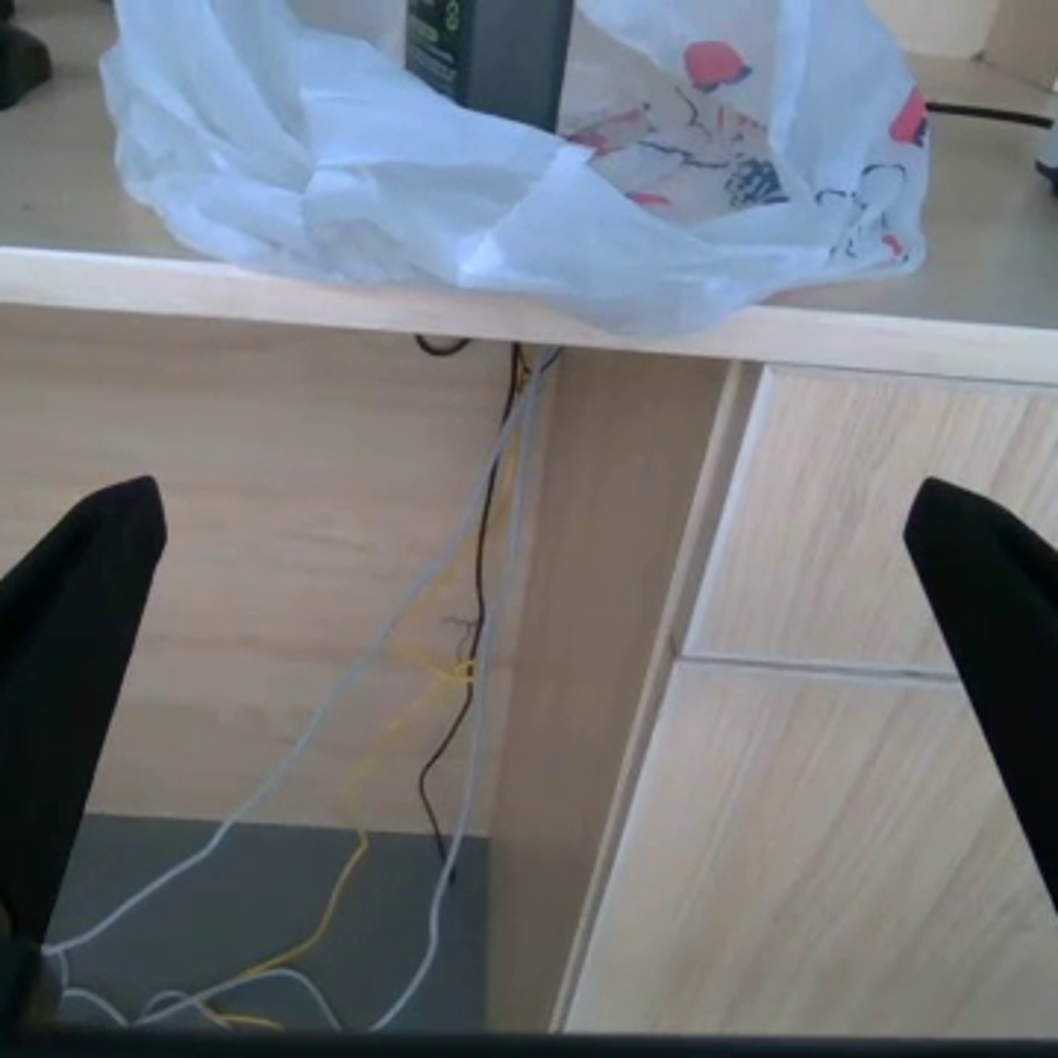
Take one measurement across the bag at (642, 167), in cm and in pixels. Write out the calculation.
True size ≈ 28.7 cm
Endpoints: (119, 167), (927, 167)
Size in pixels = 927 − 119 = 808 px
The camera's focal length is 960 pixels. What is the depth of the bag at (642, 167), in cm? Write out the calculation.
Distance = focal length × true size / size in pixels = 960 × 28.7 / 808 = 34.1 cm
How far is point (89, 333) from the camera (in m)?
0.808
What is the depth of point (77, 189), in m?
0.340
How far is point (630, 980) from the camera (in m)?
0.548
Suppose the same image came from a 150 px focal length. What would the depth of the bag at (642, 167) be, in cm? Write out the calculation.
Distance = focal length × true size / size in pixels = 150 × 28.7 / 808 = 5.3 cm
